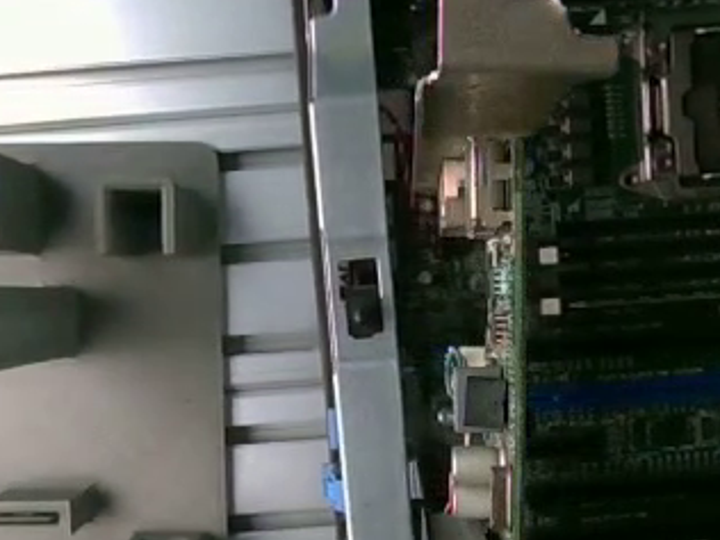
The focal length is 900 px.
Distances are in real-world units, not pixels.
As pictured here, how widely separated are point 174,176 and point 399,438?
0.684ft

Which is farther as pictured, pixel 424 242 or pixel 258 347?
pixel 258 347

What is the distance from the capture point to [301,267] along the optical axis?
396 millimetres

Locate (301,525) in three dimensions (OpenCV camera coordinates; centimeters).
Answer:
(-2.6, 11.4, 39.4)

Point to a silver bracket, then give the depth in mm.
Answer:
(488, 55), 117 mm

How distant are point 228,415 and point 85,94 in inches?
5.95

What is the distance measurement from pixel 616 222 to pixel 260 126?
156 millimetres

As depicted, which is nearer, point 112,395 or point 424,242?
point 424,242

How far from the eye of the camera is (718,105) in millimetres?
367

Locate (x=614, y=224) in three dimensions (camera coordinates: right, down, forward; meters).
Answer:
(0.105, -0.019, 0.369)

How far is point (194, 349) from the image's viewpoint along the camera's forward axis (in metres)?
0.393

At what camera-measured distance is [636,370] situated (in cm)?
36.9

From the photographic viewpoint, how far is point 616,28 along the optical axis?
0.371m

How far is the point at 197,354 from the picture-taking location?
0.393 metres

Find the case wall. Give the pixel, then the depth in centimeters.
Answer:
[354, 217], 22.6 centimeters

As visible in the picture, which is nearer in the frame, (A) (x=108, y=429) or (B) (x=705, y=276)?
(B) (x=705, y=276)

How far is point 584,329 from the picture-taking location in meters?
0.369

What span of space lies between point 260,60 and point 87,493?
201 mm

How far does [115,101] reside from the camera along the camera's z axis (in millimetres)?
401
